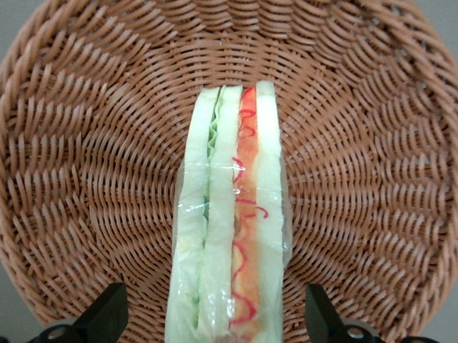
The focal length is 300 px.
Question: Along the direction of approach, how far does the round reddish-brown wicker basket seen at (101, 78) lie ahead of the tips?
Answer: ~5.7 cm

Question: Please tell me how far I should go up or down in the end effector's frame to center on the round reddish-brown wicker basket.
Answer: up 12.0 cm

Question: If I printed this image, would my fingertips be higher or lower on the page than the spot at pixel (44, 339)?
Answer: higher

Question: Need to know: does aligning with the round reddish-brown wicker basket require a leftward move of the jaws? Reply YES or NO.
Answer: YES

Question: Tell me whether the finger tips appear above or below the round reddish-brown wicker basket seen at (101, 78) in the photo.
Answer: below

